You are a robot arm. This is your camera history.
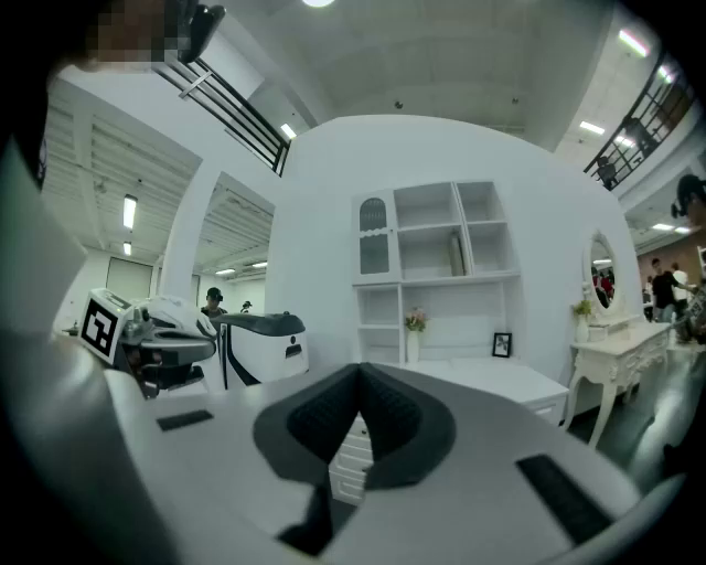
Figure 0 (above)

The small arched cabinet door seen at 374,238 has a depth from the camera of 102 centimetres.
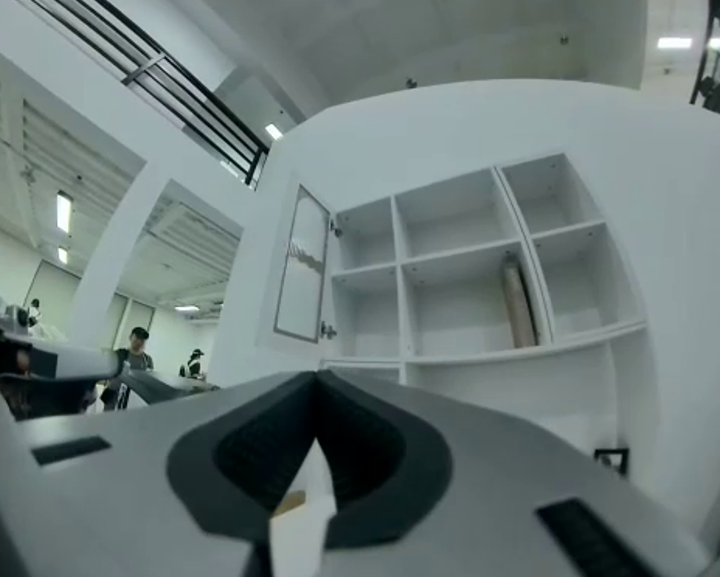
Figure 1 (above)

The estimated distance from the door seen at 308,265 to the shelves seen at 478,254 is 57 centimetres.
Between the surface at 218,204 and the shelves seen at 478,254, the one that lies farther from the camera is the surface at 218,204.
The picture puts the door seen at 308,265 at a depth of 80 centimetres.
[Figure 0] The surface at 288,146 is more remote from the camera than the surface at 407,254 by 94 centimetres.
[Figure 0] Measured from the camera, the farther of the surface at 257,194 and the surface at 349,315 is the surface at 257,194.
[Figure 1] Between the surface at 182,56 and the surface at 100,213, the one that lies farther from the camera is the surface at 100,213.
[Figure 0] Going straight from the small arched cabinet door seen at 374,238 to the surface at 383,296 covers 41 centimetres.
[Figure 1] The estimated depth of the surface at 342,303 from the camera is 95 centimetres.
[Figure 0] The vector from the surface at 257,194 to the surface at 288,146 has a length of 130 centimetres.
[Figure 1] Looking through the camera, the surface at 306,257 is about 80 centimetres away.
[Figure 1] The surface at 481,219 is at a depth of 98 centimetres.
